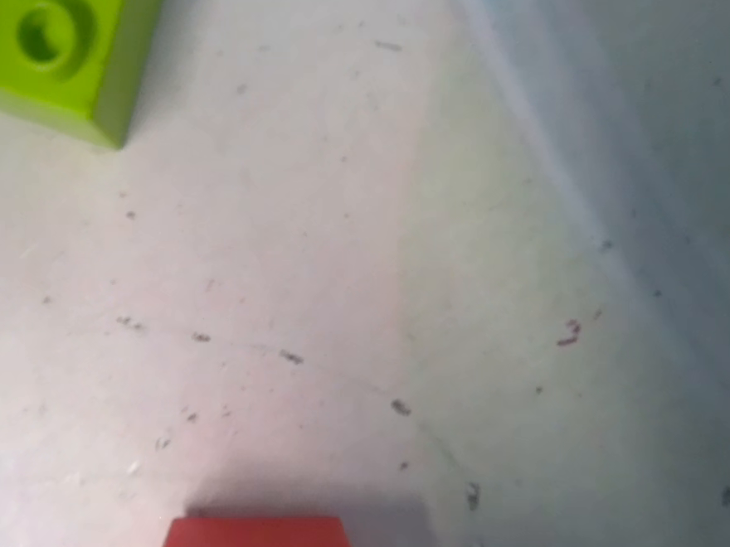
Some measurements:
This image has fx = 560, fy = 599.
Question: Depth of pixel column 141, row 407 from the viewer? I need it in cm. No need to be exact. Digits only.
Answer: 10

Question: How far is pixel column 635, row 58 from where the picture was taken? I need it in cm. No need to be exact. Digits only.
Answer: 12

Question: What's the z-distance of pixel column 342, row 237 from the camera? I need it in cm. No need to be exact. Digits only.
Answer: 11

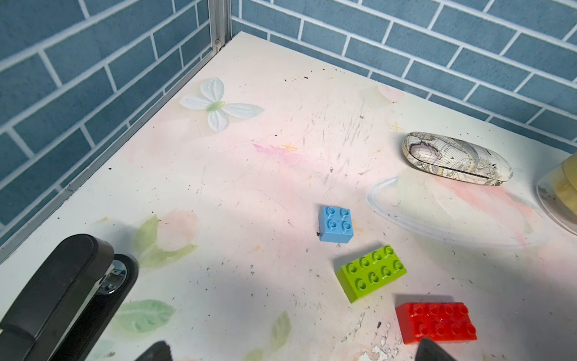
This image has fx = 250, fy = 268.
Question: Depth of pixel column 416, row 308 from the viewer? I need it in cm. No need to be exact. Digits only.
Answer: 22

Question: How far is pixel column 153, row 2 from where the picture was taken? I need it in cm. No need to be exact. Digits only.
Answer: 37

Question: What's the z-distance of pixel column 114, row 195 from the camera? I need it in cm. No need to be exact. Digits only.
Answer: 27

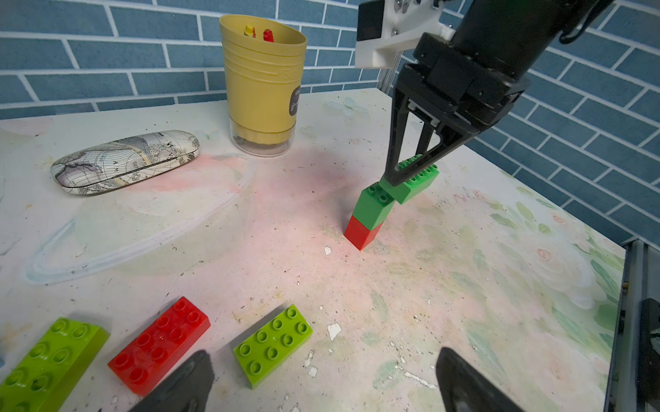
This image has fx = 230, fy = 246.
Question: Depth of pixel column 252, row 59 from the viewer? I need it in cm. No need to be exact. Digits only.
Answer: 29

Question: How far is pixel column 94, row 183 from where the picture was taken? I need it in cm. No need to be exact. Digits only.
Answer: 26

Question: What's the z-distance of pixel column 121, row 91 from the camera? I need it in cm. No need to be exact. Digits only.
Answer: 40

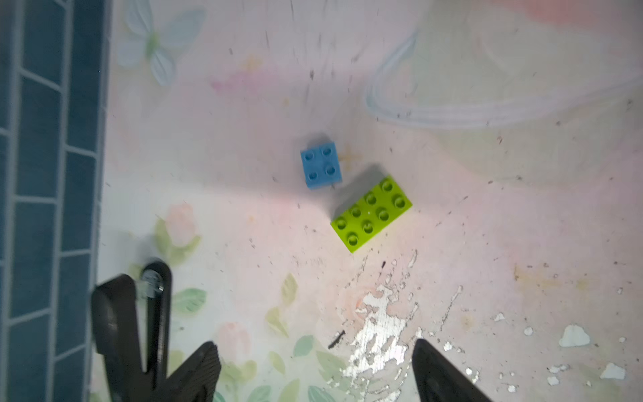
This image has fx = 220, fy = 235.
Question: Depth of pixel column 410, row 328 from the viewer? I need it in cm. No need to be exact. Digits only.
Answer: 21

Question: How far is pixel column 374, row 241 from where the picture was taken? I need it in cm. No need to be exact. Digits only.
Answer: 22

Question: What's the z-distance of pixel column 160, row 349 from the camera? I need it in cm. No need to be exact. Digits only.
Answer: 25

